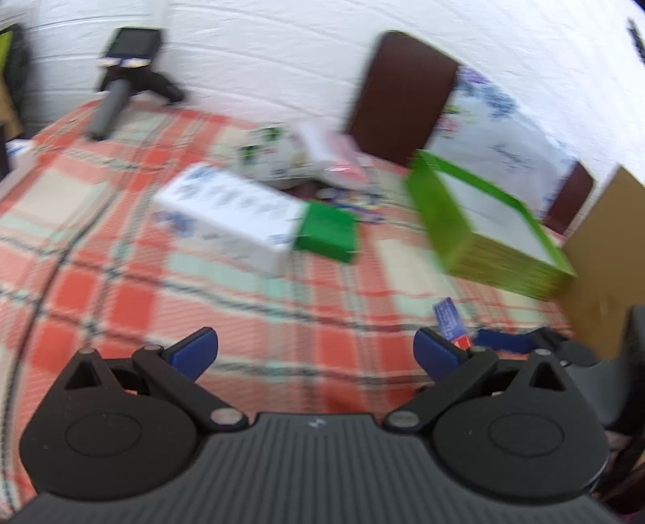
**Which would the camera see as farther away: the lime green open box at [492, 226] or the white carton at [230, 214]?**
The lime green open box

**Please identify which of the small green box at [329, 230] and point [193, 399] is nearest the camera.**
Point [193, 399]

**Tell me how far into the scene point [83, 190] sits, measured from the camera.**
235 millimetres

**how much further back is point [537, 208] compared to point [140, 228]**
450 millimetres

